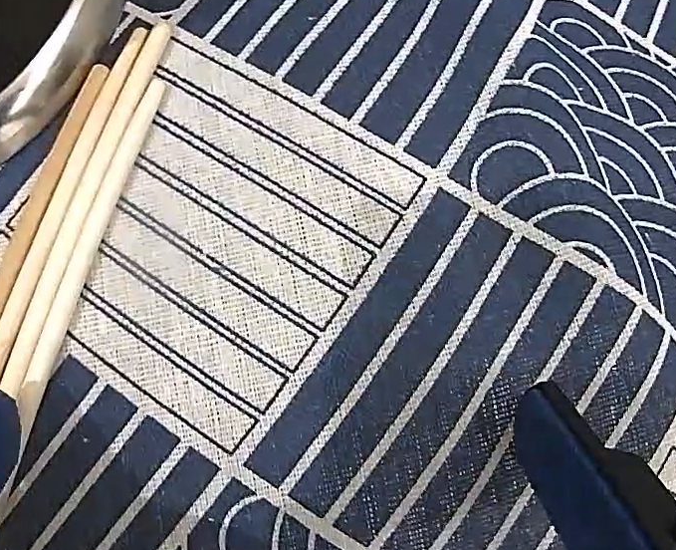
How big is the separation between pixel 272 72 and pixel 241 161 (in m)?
0.024

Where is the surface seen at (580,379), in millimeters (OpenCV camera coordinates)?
(53, 23, 125)

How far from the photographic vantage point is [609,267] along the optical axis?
131mm

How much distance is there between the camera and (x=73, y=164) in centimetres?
12.8

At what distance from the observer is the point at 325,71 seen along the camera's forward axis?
139mm

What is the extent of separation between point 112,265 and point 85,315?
0.041 feet

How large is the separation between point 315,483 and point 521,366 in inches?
1.92

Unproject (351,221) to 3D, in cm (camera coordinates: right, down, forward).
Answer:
(0.3, -1.1, 13.1)

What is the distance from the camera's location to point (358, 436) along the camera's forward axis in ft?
0.395

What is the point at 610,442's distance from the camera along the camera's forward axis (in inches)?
4.79

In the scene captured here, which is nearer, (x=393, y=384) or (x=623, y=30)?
(x=393, y=384)

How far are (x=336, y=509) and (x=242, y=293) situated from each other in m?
0.048

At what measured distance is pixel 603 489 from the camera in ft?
0.278

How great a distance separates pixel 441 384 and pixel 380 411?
0.014m

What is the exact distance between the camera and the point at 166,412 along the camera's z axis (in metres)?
0.119

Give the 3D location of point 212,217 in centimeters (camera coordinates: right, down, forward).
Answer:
(-2.7, -1.2, 12.9)

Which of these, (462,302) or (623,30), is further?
(623,30)

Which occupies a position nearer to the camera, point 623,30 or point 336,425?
point 336,425

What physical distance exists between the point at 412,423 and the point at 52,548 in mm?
80

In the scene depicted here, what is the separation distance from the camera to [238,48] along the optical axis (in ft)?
0.458

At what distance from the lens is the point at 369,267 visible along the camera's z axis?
5.06 inches
